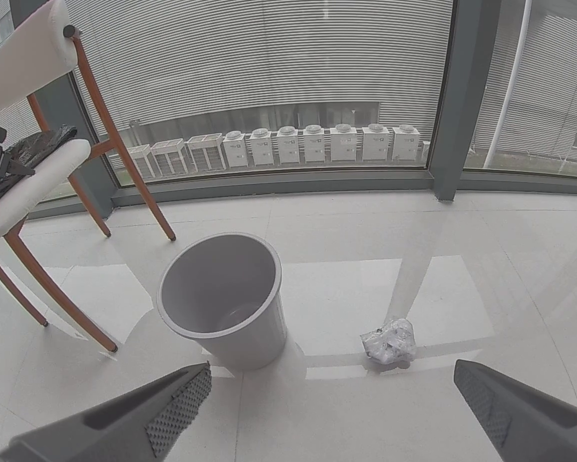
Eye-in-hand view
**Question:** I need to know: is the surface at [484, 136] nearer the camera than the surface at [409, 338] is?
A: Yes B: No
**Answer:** B: No

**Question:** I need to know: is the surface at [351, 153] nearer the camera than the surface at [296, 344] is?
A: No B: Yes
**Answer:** A: No

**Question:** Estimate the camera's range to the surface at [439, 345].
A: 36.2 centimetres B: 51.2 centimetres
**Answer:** B: 51.2 centimetres

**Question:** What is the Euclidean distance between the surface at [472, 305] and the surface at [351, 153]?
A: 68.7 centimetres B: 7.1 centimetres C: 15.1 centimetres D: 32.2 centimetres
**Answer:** A: 68.7 centimetres

